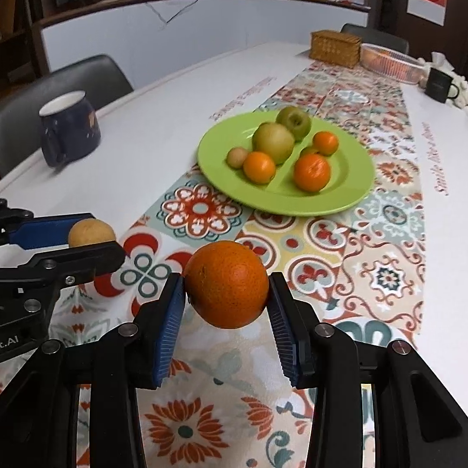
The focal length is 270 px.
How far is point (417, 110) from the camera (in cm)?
50.3
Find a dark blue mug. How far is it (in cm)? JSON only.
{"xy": [70, 135], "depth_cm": 32.1}
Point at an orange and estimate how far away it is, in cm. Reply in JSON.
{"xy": [227, 284], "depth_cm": 9.7}
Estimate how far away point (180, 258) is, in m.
0.232
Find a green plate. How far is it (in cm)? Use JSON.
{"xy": [350, 184], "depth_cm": 27.7}
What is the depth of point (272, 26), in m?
1.636
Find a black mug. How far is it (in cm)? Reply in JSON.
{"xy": [439, 82], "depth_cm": 55.4}
